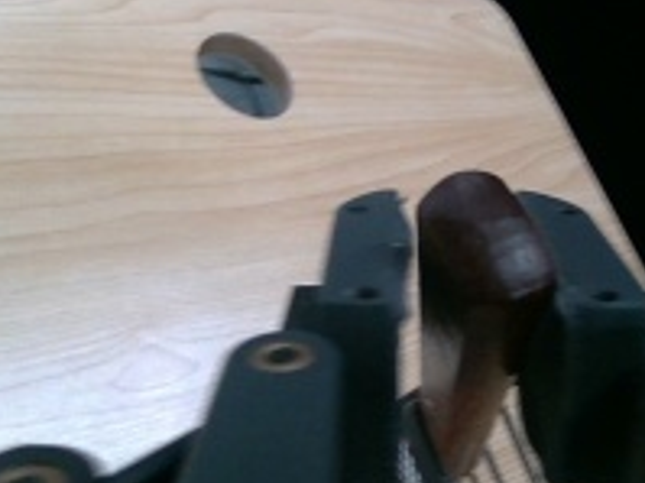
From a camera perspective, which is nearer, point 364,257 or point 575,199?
point 364,257

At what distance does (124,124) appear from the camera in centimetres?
30.3

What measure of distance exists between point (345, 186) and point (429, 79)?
0.406 feet

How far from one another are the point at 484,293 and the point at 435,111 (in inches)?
13.67

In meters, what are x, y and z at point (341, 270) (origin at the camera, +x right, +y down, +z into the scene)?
(0.003, 0.004, 0.092)

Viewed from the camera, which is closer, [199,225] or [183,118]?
[199,225]

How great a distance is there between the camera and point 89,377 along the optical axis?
9.64 inches

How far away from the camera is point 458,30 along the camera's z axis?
18.83 inches

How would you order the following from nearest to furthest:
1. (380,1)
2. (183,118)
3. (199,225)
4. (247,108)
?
(199,225), (183,118), (247,108), (380,1)

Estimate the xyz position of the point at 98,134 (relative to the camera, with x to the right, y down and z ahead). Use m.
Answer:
(-0.088, -0.042, 0.295)

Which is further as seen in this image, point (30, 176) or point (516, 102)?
point (516, 102)

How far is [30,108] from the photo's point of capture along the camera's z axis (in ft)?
0.936

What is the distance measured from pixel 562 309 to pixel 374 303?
0.023 meters

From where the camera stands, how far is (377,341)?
8.3 centimetres

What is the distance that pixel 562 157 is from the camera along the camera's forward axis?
46.8 cm

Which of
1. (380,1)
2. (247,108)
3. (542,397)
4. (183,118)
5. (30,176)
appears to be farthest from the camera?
(380,1)

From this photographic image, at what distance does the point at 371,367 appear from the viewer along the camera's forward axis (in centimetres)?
8.4

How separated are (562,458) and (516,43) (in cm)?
47.9

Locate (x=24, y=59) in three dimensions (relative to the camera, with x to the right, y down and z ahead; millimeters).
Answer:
(-115, -71, 294)

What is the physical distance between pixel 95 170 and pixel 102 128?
0.021m

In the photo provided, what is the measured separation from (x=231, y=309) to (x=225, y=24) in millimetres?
158

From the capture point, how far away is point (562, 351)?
3.18 inches

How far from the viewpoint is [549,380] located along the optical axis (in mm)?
85
